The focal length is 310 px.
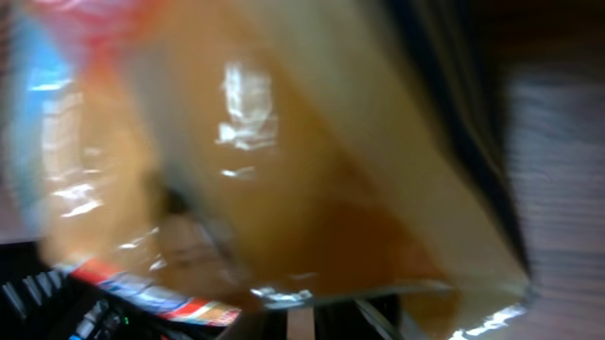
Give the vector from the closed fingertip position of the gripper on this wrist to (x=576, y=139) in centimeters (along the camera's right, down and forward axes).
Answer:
(5.2, -4.0, -3.8)

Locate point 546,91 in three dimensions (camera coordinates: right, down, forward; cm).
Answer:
(4.3, -1.4, 5.3)

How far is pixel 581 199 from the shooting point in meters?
0.065

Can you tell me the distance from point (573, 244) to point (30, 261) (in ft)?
0.674

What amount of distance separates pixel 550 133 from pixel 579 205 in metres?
0.022

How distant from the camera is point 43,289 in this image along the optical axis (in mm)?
144

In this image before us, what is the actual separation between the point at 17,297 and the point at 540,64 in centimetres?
20.3

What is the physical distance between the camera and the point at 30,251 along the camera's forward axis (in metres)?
0.142

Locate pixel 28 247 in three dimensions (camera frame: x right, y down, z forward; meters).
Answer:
(-0.127, 0.037, 0.142)

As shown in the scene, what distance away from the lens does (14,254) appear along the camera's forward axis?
0.137m

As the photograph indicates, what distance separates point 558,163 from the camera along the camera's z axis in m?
0.061

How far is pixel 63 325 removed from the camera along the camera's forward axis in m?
0.150

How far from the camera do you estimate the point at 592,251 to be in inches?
2.93

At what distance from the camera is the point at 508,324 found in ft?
0.338

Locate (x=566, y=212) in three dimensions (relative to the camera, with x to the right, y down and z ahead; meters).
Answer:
(0.061, 0.010, 0.069)

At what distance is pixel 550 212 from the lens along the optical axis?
70mm

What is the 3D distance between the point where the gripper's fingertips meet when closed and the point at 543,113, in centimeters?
7.5

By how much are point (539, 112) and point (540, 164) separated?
0.044 ft
